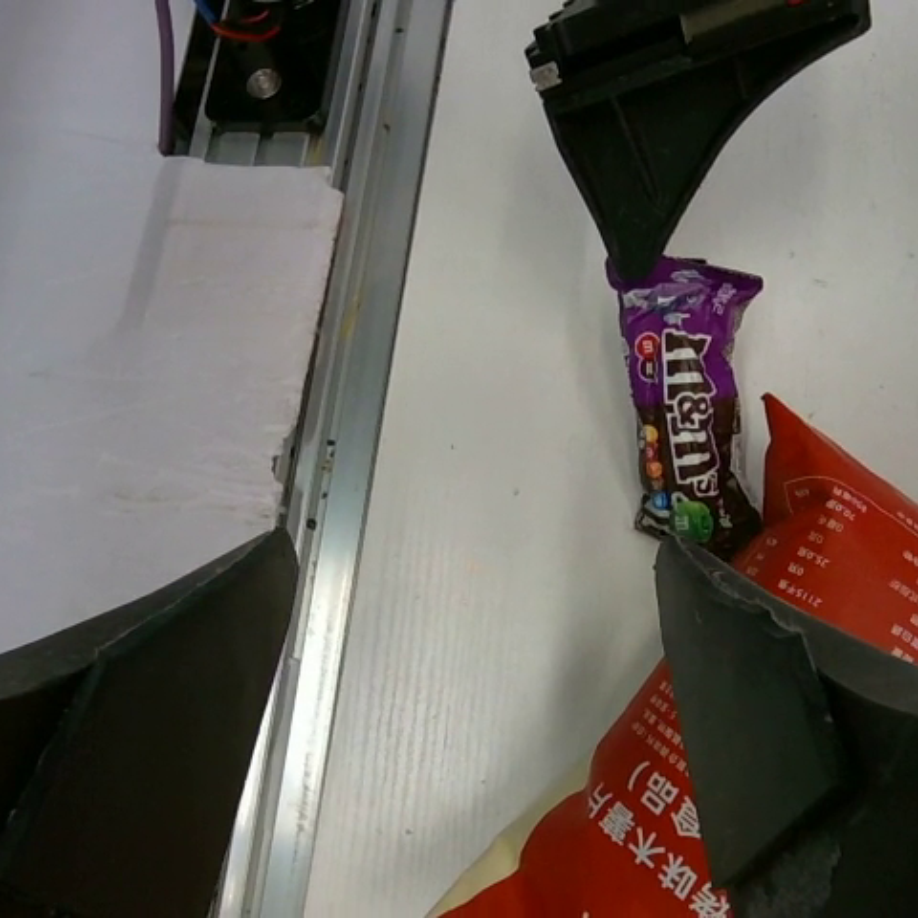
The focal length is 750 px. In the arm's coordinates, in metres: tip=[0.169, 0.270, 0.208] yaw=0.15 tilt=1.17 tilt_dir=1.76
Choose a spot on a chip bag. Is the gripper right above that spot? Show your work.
Chip bag: at (907, 612)
Going straight down, the gripper lands at: (530, 628)
Error right in the image ≈ 0.124 m
Error up in the image ≈ -0.003 m
Image right, in the arm's axes = (cos(yaw), sin(yaw)) = (cos(0.15), sin(0.15)) = (0.989, 0.149)
Image up, in the arm's axes = (-sin(yaw), cos(yaw)) = (-0.149, 0.989)
Move = error right × image right + error up × image up = 0.124 × (0.989, 0.149) + (-0.003) × (-0.149, 0.989) = (0.123, 0.016) m
Target = tip + move = (0.169, 0.270) + (0.123, 0.016) = (0.292, 0.286) m
Distance to move = √(0.123² + 0.016²) = 0.124 m
Lined up (within 0.02 m)? 0.124 ≥ 0.02, so no
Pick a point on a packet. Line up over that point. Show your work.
Packet: at (681, 402)
Going straight down, the gripper lands at: (530, 628)
Error right in the image ≈ 0.064 m
Error up in the image ≈ 0.086 m
Image right, in the arm's axes = (cos(yaw), sin(yaw)) = (cos(0.15), sin(0.15)) = (0.989, 0.149)
Image up, in the arm's axes = (-sin(yaw), cos(yaw)) = (-0.149, 0.989)
Move = error right × image right + error up × image up = 0.064 × (0.989, 0.149) + 0.086 × (-0.149, 0.989) = (0.050, 0.095) m
Target = tip + move = (0.169, 0.270) + (0.050, 0.095) = (0.219, 0.365) m
Distance to move = √(0.050² + 0.095²) = 0.107 m
Lined up already (within 0.02 m)? 0.107 ≥ 0.02, so no
